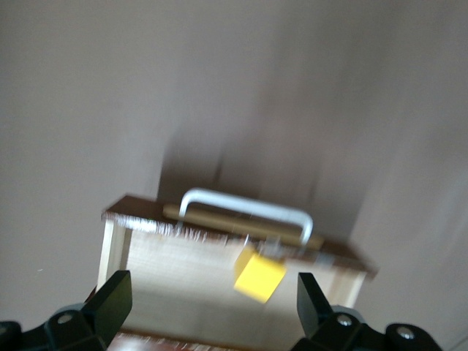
From where the picture was taken, the white handle @ (281,213) is about 380 mm away.
Along the gripper's pointing direction, the yellow block @ (259,274) lies ahead of the fingertips by 188 mm.
Laterally, the yellow block @ (259,274) lies away from the gripper tips by 42 mm right.
